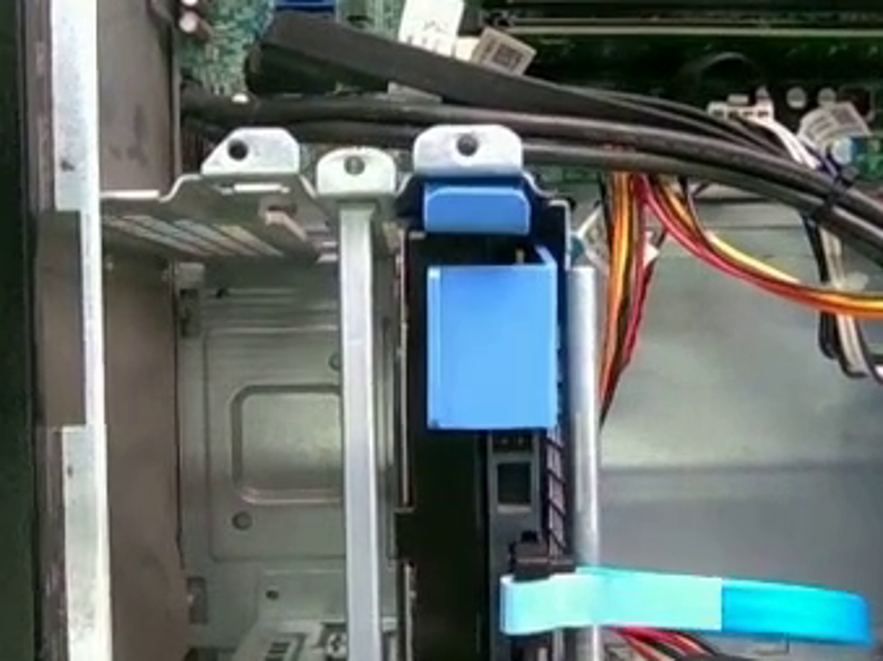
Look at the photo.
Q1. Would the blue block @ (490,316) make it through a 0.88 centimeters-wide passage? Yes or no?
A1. No.

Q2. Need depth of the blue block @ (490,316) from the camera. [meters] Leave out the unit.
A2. 0.164

